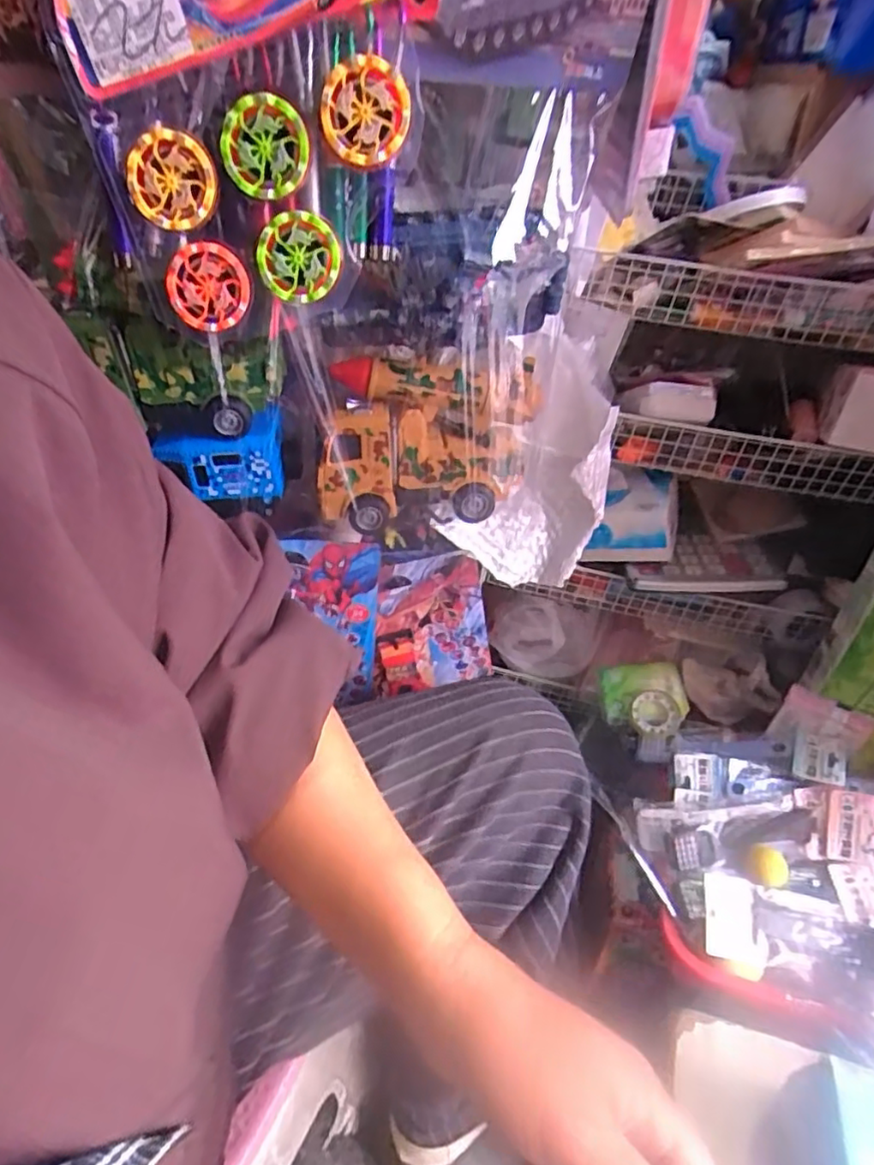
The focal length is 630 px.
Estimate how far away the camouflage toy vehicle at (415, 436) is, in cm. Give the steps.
Opposite edges: (321, 447), (518, 447)
True size ≈ 13.9 cm
Size in the image = 518 - 321 = 197 px
Distance from the camera = focal length × true size / size in the image = 630 × 13.9 / 197 = 44.5 cm
